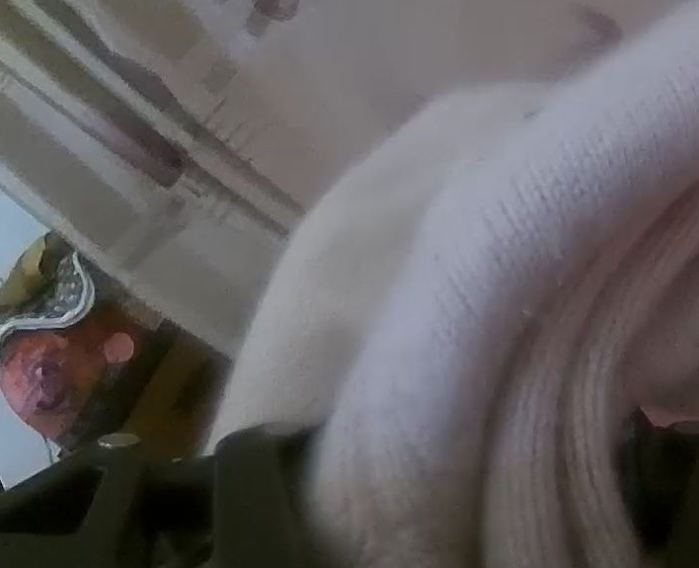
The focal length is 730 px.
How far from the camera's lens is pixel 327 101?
798mm

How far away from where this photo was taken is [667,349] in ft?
0.362

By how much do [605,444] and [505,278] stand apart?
0.090ft

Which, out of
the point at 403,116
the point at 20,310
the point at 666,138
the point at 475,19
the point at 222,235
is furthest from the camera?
the point at 20,310

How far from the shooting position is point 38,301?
4.238 ft

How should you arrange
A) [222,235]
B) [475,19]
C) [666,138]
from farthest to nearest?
[222,235] → [475,19] → [666,138]

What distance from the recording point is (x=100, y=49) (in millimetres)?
825

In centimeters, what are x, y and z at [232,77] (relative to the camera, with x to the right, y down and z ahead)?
(-13.4, -22.3, 78.7)

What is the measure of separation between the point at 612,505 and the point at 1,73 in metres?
1.232

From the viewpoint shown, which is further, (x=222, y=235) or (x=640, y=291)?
(x=222, y=235)

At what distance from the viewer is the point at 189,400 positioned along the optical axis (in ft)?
3.875

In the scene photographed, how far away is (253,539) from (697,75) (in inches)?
3.02

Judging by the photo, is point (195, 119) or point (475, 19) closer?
point (475, 19)

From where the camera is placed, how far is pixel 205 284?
121.5 centimetres

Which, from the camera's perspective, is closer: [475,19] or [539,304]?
[539,304]

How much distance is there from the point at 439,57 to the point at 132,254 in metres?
0.704

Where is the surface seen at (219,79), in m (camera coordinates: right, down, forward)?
(-0.148, -0.220, 0.786)

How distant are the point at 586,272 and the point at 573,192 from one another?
0.013 metres

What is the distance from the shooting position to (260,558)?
0.229ft

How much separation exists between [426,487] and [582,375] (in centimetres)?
2.7

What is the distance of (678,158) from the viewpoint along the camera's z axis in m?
0.087

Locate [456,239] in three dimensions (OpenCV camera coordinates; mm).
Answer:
(14, -6, 93)

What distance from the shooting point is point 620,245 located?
0.311ft
